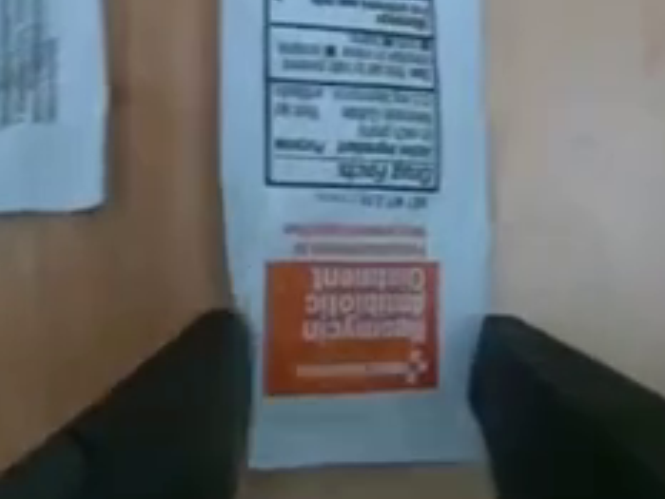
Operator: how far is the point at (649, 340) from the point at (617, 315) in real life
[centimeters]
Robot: 0.3 cm
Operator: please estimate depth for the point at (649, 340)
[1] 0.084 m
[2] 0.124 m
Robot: 1
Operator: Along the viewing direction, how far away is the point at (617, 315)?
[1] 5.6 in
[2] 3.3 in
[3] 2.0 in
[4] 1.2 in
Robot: 2
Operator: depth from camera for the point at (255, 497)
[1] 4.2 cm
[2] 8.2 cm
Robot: 2
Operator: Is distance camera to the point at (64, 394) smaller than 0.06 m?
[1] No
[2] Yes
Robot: 1
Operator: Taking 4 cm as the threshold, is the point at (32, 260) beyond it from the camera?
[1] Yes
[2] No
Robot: 1
